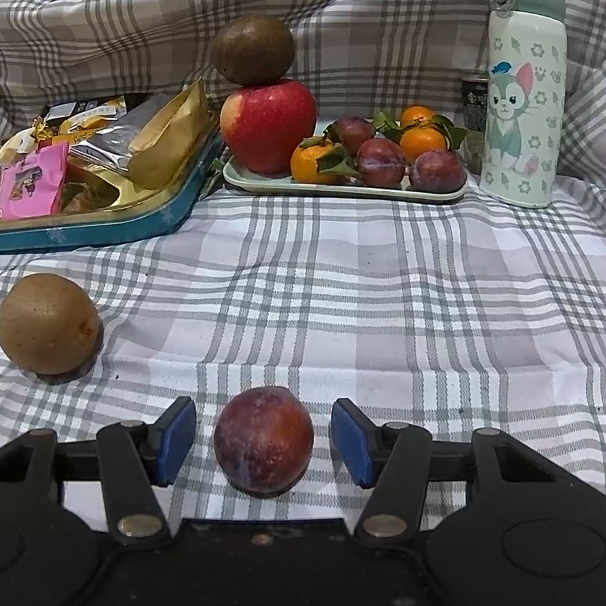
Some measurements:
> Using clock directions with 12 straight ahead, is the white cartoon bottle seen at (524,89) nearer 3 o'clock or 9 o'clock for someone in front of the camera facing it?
9 o'clock
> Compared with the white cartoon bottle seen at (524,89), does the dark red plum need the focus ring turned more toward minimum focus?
yes
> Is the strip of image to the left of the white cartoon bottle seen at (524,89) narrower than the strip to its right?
no
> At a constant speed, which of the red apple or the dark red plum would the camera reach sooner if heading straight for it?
the dark red plum
